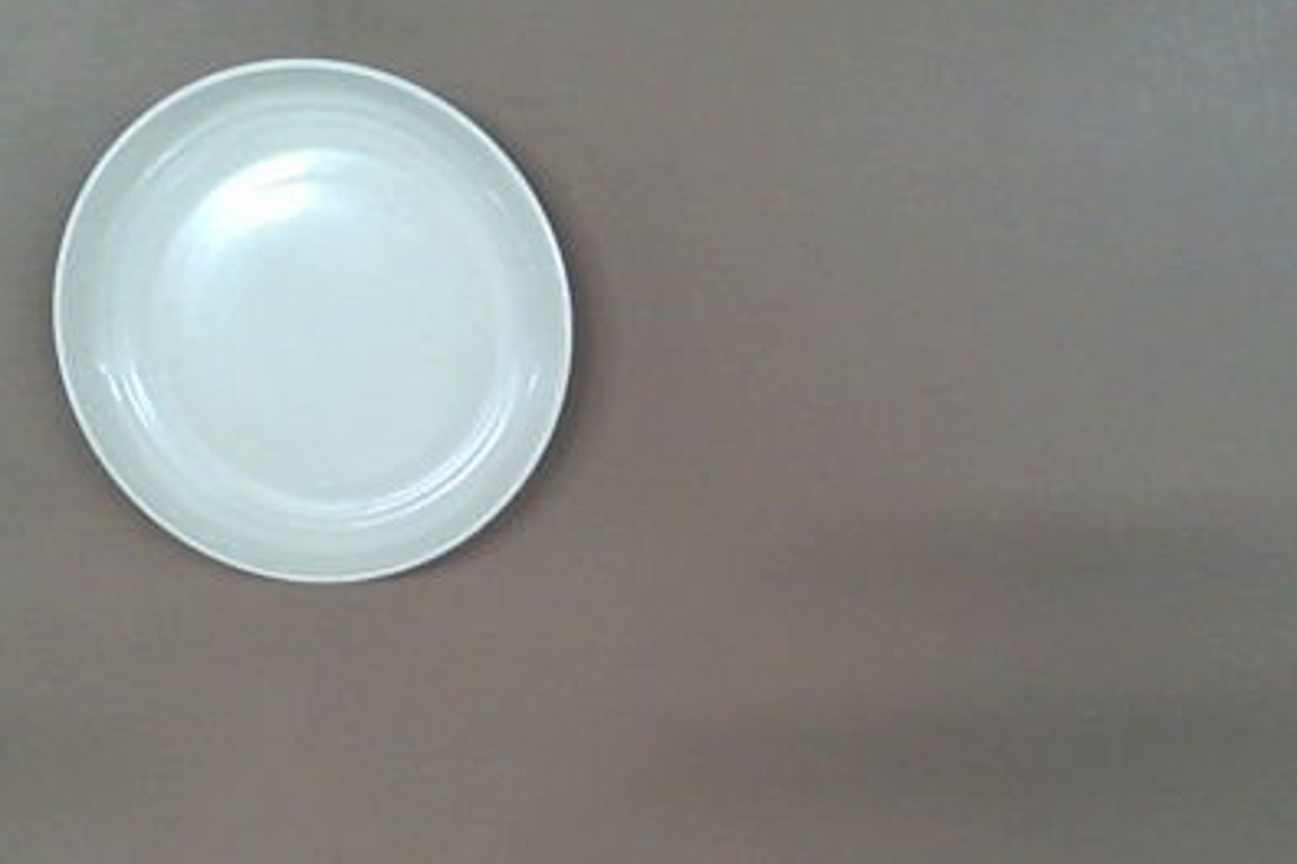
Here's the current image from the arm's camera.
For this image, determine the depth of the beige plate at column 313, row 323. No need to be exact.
approx. 20 inches
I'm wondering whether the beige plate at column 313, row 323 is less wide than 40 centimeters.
yes
